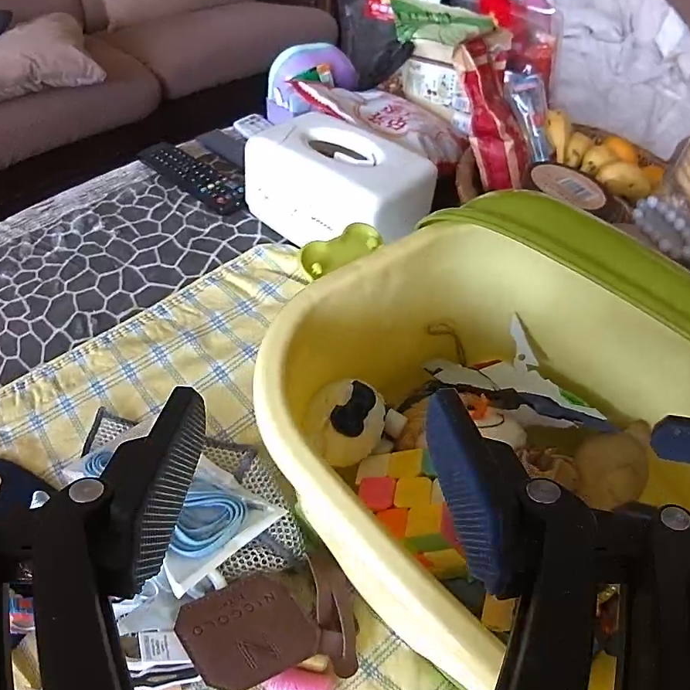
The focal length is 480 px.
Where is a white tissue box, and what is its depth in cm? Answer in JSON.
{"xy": [341, 176], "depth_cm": 40.0}
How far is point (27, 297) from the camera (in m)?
0.404
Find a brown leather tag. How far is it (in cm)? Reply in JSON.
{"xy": [241, 633], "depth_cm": 19.5}
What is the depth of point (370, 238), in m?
0.277
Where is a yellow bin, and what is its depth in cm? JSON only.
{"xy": [287, 435], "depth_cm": 16.0}
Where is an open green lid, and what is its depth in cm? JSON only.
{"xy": [612, 273], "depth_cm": 18.5}
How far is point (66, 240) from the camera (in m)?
0.468
